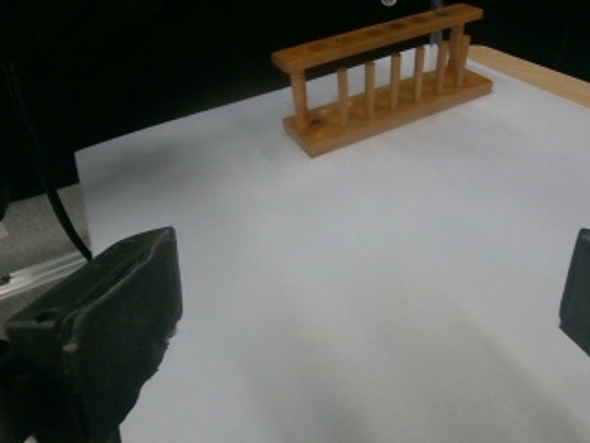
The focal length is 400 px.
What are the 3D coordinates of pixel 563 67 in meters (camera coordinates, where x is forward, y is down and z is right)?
(1.281, -0.524, 0.911)

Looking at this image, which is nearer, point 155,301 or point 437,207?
point 155,301

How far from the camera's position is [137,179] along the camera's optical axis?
40.9 cm

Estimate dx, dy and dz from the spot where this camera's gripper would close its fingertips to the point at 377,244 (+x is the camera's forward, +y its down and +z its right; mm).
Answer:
(187, 9, 44)

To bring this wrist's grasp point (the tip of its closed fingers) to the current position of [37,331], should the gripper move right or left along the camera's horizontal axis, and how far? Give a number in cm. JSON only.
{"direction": "left", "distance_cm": 5.5}

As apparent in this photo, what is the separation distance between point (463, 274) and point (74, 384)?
0.833 ft

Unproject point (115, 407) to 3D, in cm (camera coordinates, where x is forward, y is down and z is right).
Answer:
(6.9, 3.1, -3.0)

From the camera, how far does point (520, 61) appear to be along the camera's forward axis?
54.8cm

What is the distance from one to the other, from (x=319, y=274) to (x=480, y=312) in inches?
4.30

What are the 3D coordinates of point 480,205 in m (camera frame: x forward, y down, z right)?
(0.313, -0.013, 0.150)

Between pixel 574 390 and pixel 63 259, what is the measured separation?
140.2 cm

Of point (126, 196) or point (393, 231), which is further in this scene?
point (126, 196)

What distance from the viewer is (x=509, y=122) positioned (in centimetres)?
39.9

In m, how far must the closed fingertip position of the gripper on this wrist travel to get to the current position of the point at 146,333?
0.058

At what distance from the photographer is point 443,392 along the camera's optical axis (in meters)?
0.210

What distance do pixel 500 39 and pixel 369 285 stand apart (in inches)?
56.99

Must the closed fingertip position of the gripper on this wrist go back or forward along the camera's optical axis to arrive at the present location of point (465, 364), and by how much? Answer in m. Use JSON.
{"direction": "forward", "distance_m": 0.109}

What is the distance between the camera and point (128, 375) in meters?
0.072

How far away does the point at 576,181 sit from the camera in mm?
319

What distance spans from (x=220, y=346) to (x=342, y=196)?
0.529 ft

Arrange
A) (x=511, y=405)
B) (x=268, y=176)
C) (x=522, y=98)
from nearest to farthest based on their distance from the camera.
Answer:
(x=511, y=405) < (x=268, y=176) < (x=522, y=98)

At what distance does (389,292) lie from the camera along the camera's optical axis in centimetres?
26.5

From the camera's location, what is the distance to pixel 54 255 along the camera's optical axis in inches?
52.60

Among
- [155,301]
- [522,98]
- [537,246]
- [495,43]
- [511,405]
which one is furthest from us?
[495,43]

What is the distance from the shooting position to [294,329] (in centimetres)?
25.5

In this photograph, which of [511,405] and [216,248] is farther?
[216,248]

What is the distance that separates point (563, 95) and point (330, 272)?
0.400 m
